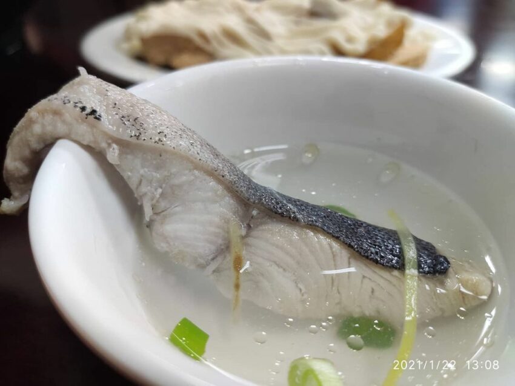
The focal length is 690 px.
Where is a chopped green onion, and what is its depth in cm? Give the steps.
Location: (368, 331)
Opposite edges: (340, 325), (394, 337)
Apparent size = sqrt((394 - 340)^2 + (337 - 325)^2) = 55 px
Actual size: about 1.5 cm
Depth = focal length * actual size / apparent size = 690 * 1.5 / 55 = 18.8 cm
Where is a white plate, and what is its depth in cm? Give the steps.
Location: (138, 71)
Opposite edges: (80, 49), (474, 49)
Apparent size = 474 - 80 = 394 px
Actual size: about 19.1 cm
Depth = focal length * actual size / apparent size = 690 * 19.1 / 394 = 33.4 cm
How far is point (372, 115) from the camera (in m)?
0.233
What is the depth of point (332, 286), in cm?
19.5
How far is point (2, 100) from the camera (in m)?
0.290
